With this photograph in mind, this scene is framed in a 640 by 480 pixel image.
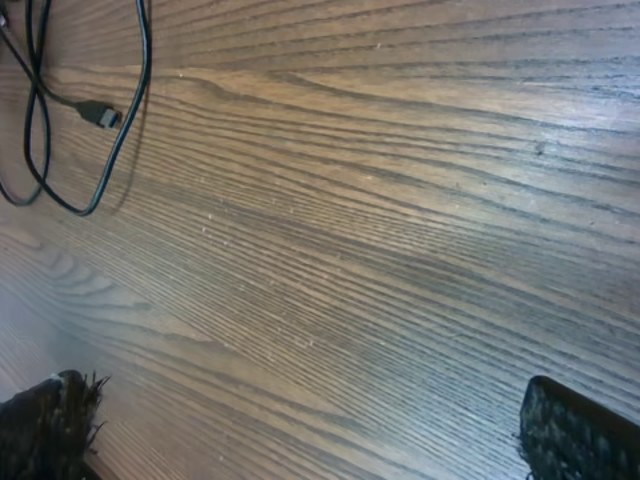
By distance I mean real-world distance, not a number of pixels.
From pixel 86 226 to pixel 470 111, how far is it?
0.319 meters

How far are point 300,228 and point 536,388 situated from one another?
0.148 m

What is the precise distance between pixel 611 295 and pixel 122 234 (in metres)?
0.307

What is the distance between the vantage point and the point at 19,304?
1.544 feet

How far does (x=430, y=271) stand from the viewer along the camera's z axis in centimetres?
18.4

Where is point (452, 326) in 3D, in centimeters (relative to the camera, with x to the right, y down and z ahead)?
(5.5, 3.6, 18.2)

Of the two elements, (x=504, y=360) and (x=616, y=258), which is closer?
(x=616, y=258)

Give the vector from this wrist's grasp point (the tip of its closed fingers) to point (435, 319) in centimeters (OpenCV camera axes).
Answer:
(5.1, 0.0, 9.1)

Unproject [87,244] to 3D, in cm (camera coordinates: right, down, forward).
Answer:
(-19.6, 0.4, 35.9)

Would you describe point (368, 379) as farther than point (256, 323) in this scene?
No

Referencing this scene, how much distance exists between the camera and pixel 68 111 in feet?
1.150

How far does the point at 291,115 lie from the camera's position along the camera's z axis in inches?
8.53

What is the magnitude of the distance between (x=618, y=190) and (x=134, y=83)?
0.934 ft

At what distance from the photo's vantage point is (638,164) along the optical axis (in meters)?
0.138

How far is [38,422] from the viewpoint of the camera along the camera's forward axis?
0.076 meters

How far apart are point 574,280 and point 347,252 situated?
9.4 cm

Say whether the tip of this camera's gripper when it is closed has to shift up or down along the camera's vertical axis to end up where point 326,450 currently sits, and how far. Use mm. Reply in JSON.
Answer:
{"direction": "down", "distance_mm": 78}

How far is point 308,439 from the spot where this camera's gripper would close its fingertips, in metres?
0.163

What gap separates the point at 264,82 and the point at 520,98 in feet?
0.413

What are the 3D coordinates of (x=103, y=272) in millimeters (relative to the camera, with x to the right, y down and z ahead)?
(-177, 27, 350)

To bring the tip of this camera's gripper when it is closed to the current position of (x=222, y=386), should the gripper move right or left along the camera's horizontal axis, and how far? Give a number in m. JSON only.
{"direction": "left", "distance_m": 0.062}

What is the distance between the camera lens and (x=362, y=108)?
193mm

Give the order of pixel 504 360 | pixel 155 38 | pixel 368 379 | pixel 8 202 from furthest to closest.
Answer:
pixel 8 202, pixel 155 38, pixel 368 379, pixel 504 360

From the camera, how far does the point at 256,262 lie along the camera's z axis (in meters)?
0.244

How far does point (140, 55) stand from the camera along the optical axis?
0.930ft

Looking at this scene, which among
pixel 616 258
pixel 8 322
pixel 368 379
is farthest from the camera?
pixel 8 322

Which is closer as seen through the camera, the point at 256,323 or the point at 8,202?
the point at 256,323
